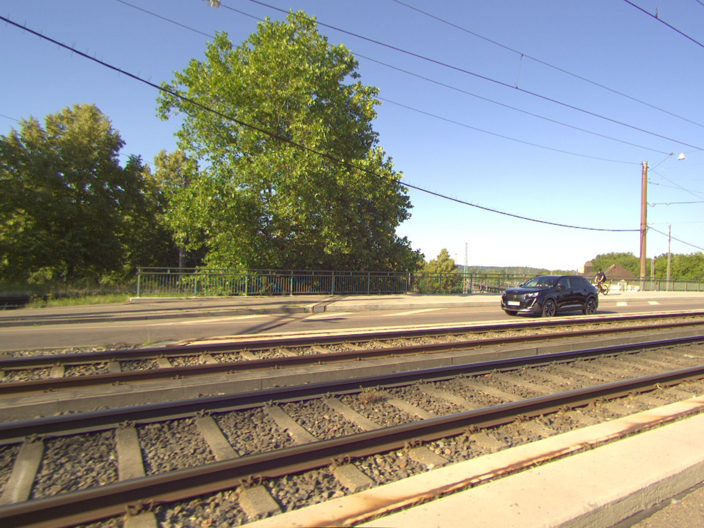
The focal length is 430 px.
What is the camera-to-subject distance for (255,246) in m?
20.9

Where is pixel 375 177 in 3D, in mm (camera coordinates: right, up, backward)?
(1138, 3969, -20653)

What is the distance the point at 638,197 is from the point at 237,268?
121ft

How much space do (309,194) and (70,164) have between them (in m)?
22.0

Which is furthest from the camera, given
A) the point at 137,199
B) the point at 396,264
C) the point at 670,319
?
the point at 137,199

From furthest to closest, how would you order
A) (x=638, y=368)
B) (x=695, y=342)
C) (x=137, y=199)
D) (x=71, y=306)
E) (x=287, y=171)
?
(x=137, y=199)
(x=287, y=171)
(x=71, y=306)
(x=695, y=342)
(x=638, y=368)

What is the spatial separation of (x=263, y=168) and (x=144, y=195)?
21.5 m

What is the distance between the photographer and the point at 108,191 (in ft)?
93.7

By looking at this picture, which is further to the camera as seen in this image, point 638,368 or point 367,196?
point 367,196

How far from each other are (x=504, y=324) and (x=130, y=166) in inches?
1101

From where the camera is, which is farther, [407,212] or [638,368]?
[407,212]

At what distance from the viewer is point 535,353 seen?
6.82 meters

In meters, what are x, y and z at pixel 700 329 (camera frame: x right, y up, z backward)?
(8.69, -1.58, -10.90)

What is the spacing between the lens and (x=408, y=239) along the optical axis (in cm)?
2312

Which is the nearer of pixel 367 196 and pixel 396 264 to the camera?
pixel 367 196

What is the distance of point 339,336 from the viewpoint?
8464 millimetres

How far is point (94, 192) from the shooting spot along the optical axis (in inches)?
1137

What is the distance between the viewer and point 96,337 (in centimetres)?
895

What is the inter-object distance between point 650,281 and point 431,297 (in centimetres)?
2977

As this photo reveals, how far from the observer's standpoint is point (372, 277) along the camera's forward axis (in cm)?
2677

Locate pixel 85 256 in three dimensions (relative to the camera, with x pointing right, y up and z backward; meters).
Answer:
(-17.95, 0.47, -28.95)

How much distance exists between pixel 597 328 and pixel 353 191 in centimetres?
1252

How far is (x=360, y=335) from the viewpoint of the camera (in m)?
8.70
